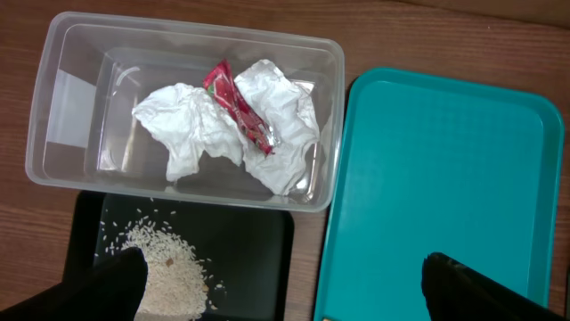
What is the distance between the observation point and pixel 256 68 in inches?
14.35

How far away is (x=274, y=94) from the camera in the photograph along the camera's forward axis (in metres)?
0.38

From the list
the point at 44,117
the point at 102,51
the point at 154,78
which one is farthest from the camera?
the point at 154,78

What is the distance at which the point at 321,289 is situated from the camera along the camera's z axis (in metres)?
0.38

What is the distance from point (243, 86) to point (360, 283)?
0.31 metres

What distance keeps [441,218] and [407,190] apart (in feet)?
0.20

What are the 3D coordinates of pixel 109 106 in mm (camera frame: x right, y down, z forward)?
(-243, -76, 396)

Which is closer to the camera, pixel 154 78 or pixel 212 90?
pixel 212 90

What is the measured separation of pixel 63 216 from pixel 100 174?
0.260 feet

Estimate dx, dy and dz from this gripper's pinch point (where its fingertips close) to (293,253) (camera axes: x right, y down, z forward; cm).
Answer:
(1.1, 9.1, 29.9)

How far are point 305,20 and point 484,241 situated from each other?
1.320 ft

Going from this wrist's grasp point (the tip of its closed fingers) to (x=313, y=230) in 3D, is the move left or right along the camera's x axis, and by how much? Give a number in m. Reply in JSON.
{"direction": "right", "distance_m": 0.039}

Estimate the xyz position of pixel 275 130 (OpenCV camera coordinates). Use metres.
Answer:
(-0.014, -0.041, 0.387)

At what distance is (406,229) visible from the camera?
0.40 m

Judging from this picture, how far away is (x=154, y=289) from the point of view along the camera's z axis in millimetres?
379

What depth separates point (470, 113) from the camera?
414 mm

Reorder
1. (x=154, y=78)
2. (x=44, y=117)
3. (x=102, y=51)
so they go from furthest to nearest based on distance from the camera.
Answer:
(x=154, y=78)
(x=102, y=51)
(x=44, y=117)

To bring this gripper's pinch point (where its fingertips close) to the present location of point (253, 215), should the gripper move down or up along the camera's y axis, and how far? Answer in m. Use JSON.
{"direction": "down", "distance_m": 0.039}

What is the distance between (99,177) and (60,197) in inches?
2.75

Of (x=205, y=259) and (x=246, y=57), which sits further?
(x=205, y=259)

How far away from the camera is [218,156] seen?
1.276 ft

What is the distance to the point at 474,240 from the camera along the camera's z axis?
0.40m

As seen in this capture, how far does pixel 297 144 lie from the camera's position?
1.272 ft

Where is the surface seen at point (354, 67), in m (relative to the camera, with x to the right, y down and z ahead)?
(0.100, -0.136, 0.418)

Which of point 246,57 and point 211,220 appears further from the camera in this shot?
point 211,220

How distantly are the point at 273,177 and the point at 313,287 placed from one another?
0.519 feet

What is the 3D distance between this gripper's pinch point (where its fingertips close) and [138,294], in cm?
4.7
